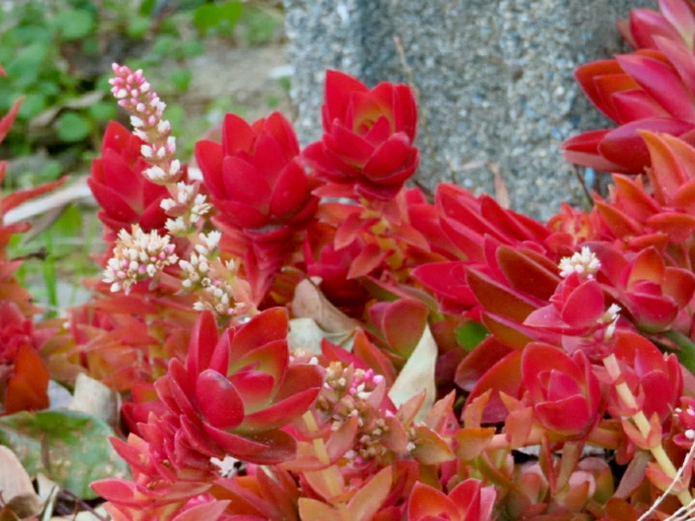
Question: Need the farther of the succulent rosette at pixel x=258, y=192 and the white flower cluster at pixel x=148, y=123 from the camera.
Answer: The succulent rosette.

Question: I want the one farther from the camera, the pointed red leaf at pixel x=218, y=400 or point x=525, y=26.
Answer: Point x=525, y=26.

Question: Find the depth of the orange-tinged leaf at pixel x=497, y=383. [metres] Roughly is fine.
Answer: ~0.54 m.

Question: Estimate how far from the lens point x=531, y=11 is. [metres] Roughly is fine.
Answer: ~0.76 m.

Question: Checking: how far is point x=230, y=172 from my camera right now? [metres] Roughly is fine.
Answer: ~0.57 m.

Question: For the log: distance between the succulent rosette at pixel x=258, y=192 and the orange-tinged leaf at pixel x=497, y=383? [metres] Roughly is fine.
Answer: ~0.11 m.

Question: the depth at point x=388, y=183? [metres] Roughly is fine.
Answer: ~0.57 m.

